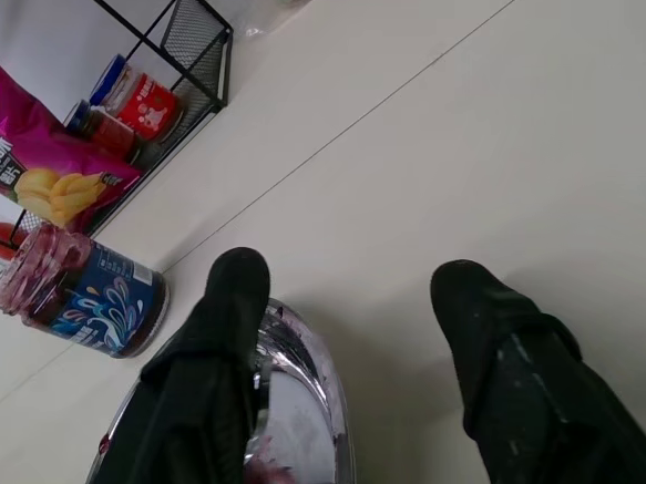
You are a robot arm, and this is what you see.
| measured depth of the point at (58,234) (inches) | 9.0 |
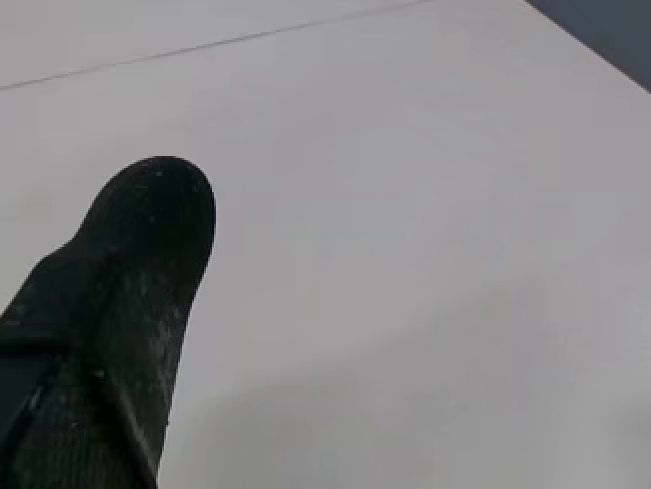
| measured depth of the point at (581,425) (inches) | 5.8 |
